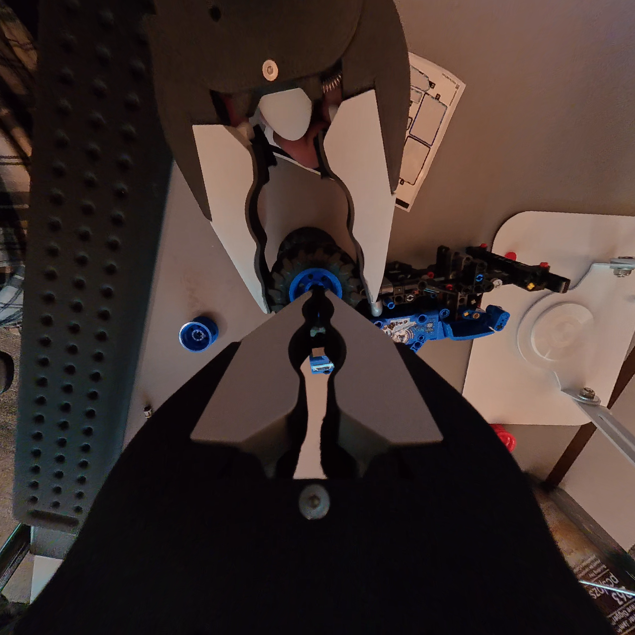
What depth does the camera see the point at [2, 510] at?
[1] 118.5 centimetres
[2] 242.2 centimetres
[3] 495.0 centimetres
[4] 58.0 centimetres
1

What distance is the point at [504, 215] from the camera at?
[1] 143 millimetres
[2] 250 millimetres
2

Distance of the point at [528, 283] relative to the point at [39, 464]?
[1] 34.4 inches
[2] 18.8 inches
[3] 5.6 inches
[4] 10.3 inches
2

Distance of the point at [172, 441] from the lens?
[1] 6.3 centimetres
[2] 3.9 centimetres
1

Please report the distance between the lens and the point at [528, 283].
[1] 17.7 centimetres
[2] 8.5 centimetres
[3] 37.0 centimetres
1

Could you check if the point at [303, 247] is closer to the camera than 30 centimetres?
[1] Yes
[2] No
1

